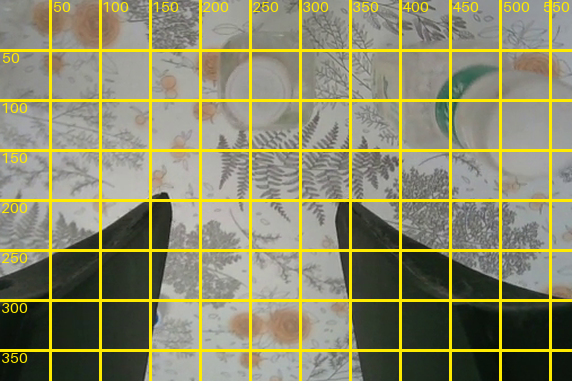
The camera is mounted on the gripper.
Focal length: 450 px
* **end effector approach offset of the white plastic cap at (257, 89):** 8 cm
